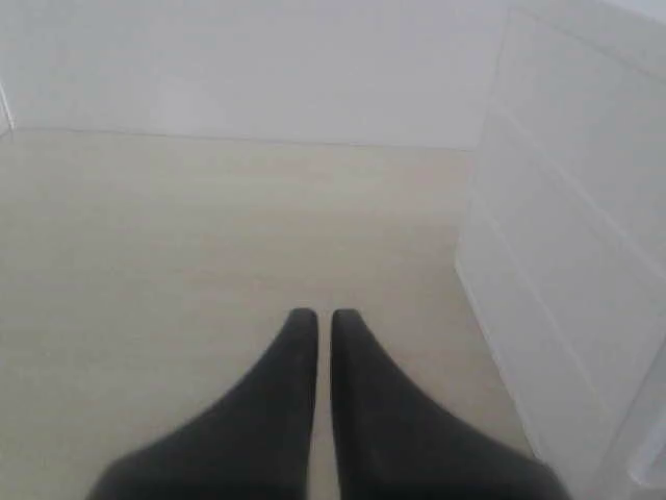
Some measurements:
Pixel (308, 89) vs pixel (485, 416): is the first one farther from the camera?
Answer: Yes
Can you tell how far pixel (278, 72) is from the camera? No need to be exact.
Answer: ~495 millimeters
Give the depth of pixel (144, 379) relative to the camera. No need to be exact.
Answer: ~268 millimeters
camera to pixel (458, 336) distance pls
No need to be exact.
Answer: ~303 millimeters
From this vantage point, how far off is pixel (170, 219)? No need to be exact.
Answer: ~397 millimeters
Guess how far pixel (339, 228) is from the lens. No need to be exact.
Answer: ~394 millimeters
